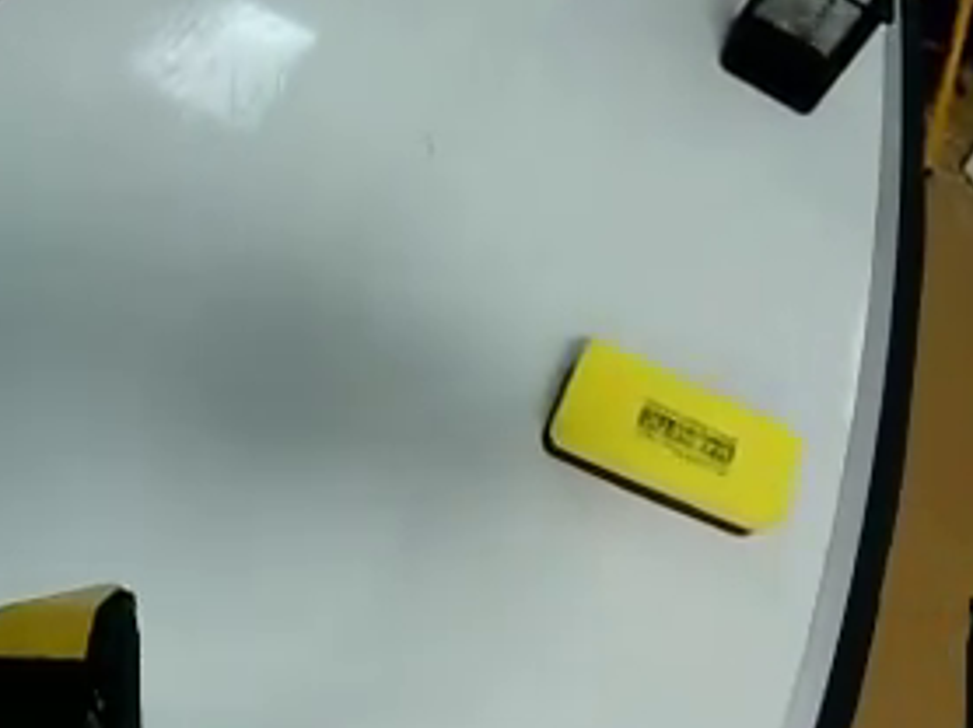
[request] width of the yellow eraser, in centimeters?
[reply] 5.1
